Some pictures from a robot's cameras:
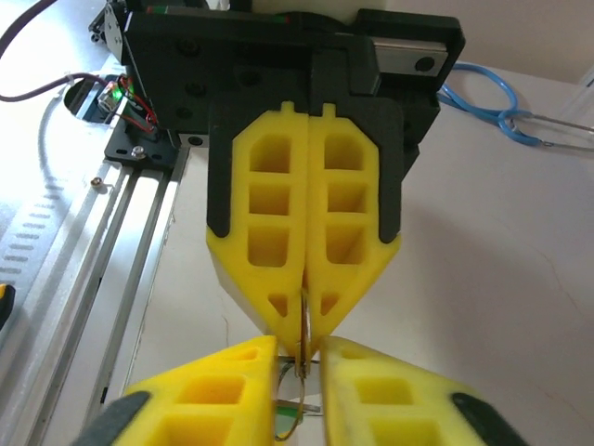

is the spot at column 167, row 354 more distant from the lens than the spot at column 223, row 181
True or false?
True
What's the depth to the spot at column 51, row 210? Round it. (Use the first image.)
0.32 m
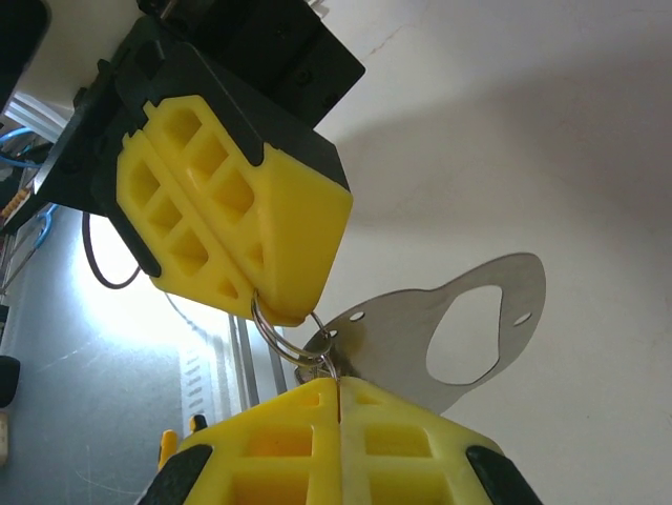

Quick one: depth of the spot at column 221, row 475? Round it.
0.06 m
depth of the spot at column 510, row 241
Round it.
0.30 m
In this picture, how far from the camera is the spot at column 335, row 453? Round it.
0.06 m
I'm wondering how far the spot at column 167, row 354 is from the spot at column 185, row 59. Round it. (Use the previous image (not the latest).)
0.23 m
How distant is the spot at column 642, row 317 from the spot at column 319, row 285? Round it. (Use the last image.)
0.23 m
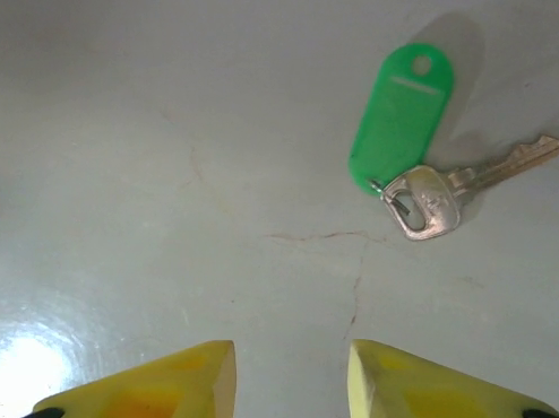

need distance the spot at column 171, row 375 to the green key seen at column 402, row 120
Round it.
0.10 m
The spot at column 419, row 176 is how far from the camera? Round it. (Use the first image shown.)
0.44 m
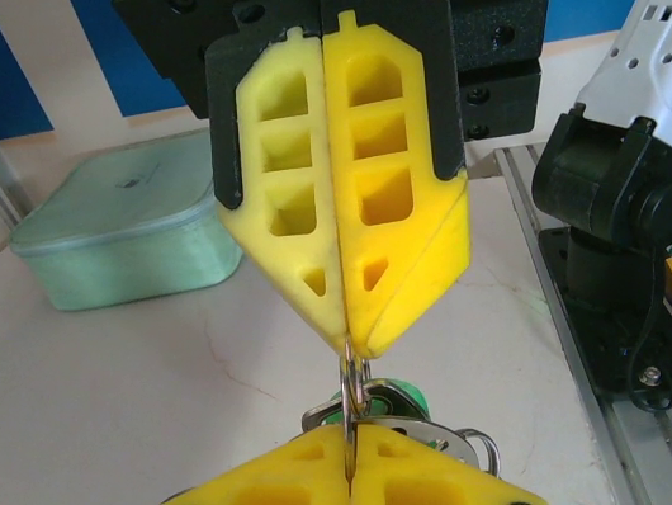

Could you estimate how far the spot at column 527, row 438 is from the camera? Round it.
0.31 m
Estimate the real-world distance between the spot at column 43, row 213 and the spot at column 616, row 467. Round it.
0.58 m
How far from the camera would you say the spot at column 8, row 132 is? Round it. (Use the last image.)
0.73 m
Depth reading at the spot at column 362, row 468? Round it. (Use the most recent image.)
0.07 m
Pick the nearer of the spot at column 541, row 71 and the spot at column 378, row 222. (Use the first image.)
The spot at column 378, row 222
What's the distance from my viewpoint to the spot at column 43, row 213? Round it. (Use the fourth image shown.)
0.56 m
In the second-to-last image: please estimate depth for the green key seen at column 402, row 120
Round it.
0.14 m
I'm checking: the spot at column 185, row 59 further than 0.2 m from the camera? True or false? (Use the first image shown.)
False
